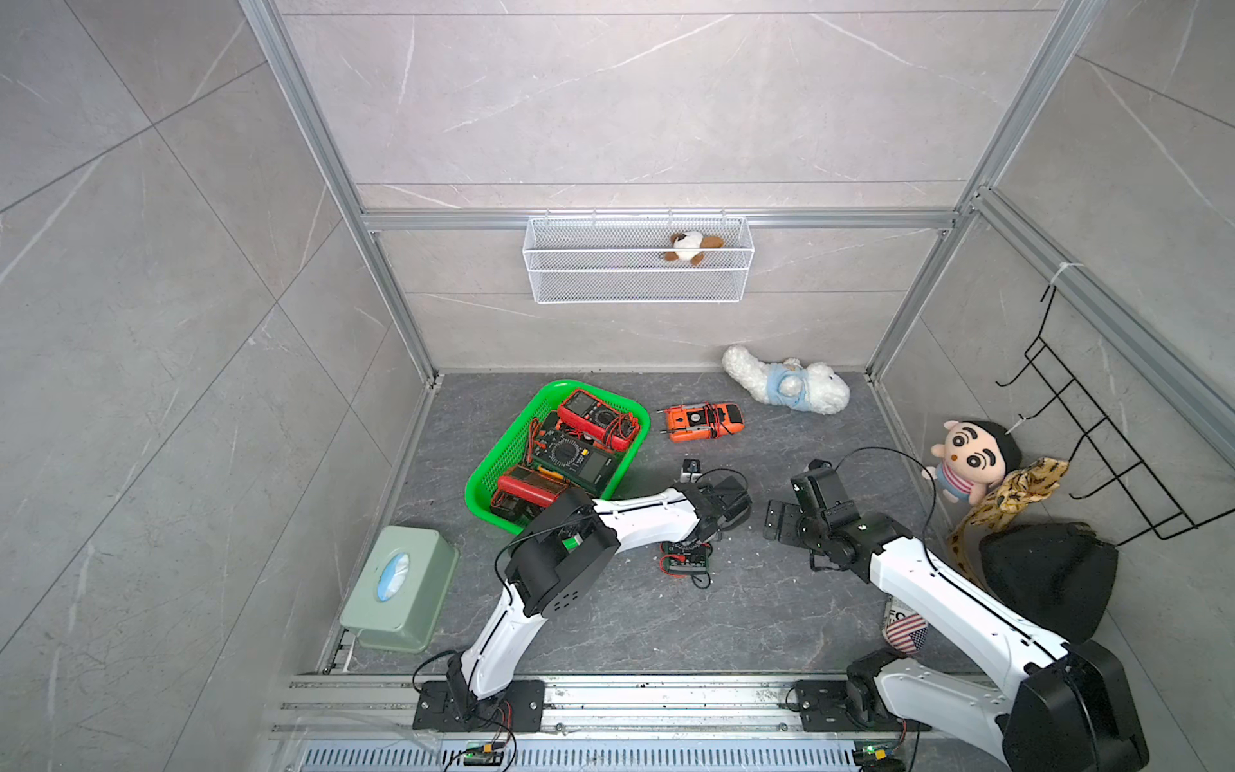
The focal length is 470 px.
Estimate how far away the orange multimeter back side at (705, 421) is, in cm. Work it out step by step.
Actual span ≈ 18.4 cm
Opposite edges: (666, 426), (744, 416)
Span in the image = √((744 - 666)² + (426 - 416)²) = 79 px
Distance = focal length · actual span / span in the image = 470 · 18.4 / 79 = 109.5 cm
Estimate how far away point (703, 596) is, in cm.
86.4
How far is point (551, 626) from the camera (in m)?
0.832
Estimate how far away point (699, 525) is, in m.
0.667
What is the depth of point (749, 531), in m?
0.944
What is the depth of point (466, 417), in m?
1.138
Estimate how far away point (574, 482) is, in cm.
95.7
